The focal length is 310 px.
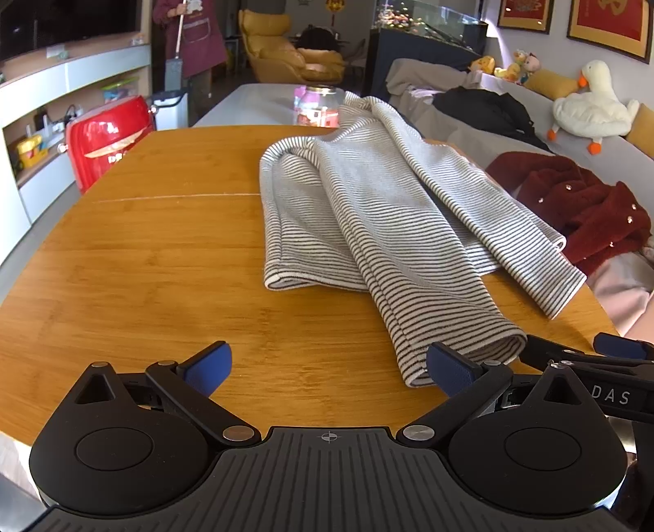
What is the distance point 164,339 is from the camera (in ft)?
0.559

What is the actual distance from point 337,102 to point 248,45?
6.690 ft

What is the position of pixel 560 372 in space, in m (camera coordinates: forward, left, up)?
(0.074, -0.075, -0.033)

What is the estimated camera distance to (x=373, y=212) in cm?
26.9

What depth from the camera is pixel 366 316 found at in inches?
7.95

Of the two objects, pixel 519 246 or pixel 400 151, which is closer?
pixel 519 246

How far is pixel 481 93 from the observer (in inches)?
49.85

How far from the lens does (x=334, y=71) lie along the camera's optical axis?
2.171 m

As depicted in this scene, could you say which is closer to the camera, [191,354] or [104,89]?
[191,354]

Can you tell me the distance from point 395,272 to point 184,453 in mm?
171

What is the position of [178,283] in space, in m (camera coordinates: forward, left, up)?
(0.206, 0.110, -0.009)

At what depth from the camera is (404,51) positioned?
6.457ft

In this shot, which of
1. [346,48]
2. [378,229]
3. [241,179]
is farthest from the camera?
[346,48]

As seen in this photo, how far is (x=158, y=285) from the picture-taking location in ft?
0.663

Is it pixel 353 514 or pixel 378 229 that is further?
pixel 378 229

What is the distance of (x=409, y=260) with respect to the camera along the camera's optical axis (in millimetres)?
228

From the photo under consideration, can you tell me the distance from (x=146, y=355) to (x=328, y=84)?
2.592 metres

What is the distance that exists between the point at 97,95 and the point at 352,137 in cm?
248.5

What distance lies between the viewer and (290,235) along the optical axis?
0.233 meters

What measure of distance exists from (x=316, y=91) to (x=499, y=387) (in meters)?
0.853

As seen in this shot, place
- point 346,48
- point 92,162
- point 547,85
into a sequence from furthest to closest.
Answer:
point 346,48, point 547,85, point 92,162

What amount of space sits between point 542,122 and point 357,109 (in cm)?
157.6

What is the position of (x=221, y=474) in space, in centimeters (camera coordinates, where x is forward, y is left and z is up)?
(4.7, 2.0, -3.9)
